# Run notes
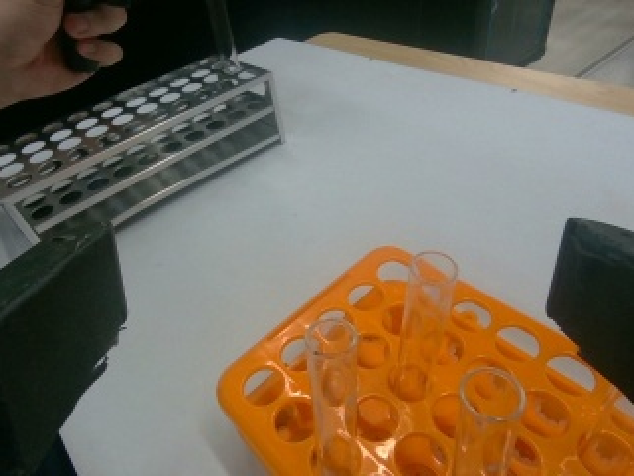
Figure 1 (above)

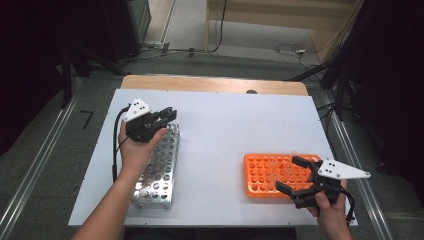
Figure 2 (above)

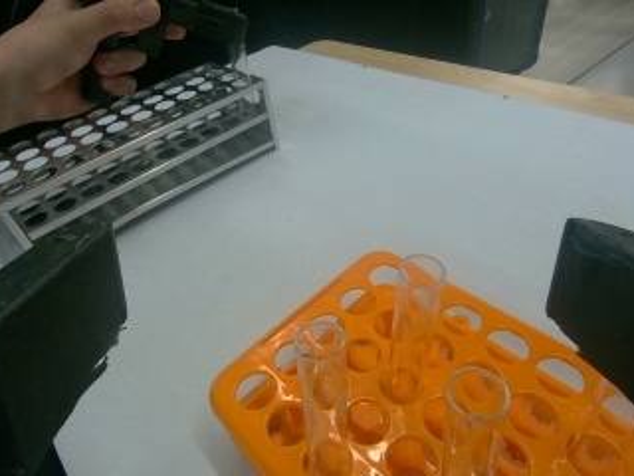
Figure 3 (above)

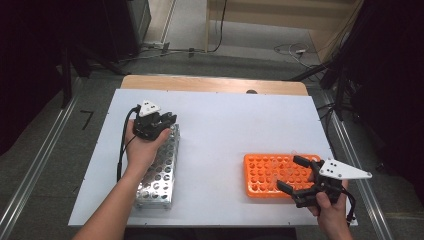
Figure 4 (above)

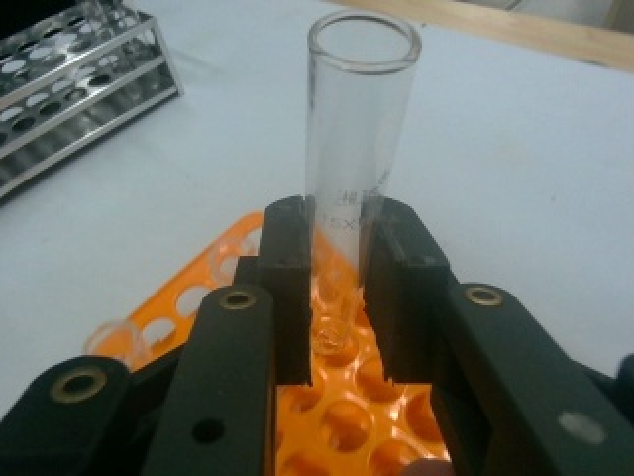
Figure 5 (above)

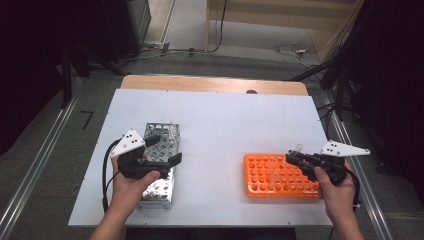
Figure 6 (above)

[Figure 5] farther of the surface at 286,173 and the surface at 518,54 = The surface at 518,54.
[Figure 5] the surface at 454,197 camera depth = 286 mm.
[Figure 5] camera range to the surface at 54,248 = 297 mm.
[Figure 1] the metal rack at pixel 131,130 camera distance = 344 mm.
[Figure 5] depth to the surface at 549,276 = 242 mm.
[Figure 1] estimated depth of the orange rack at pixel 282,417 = 179 mm.
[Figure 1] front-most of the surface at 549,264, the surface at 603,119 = The surface at 549,264.
